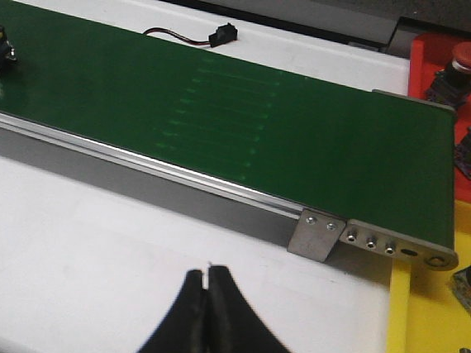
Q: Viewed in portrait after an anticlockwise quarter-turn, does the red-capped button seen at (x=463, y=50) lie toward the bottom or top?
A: top
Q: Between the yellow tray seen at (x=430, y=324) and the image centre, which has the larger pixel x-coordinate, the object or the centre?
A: the object
